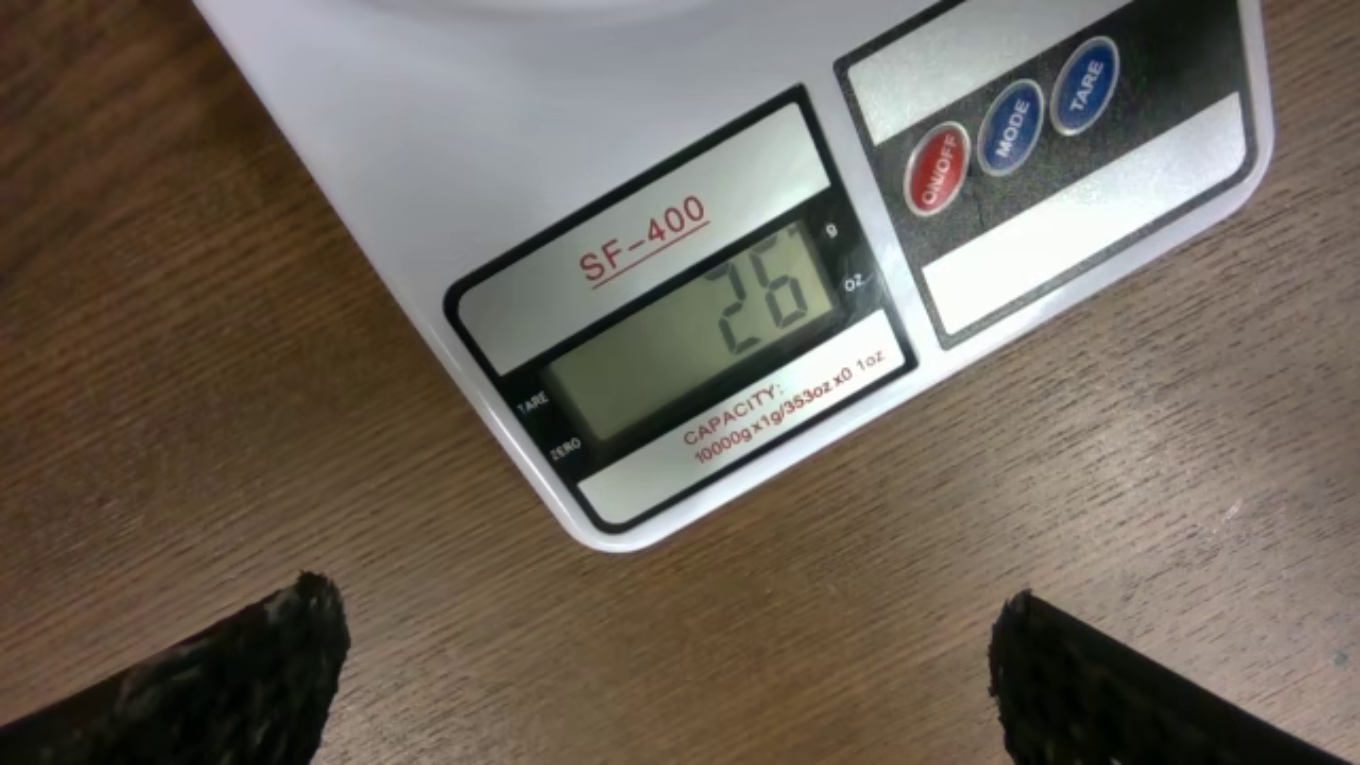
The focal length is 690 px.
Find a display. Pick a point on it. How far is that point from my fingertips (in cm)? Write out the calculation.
Where the fingertips would meet: pixel (674, 627), depth ≈ 9.5 cm
Display: pixel (757, 298), depth ≈ 12.1 cm
Forward = object depth - fingertip depth = 12.1 - 9.5 = 2.6 cm
Right of the fingertips ≈ 1.4 cm
Down from the fingertips ≈ -4.9 cm
Total distance = √(forward² + right² + down²) = √(2.6² + 1.4² + (-4.9)²) = 5.7 cm
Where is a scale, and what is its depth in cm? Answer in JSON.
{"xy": [715, 211], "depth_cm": 11.4}
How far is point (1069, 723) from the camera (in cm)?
7.9
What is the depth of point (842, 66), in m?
0.110
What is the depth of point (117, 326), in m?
0.128
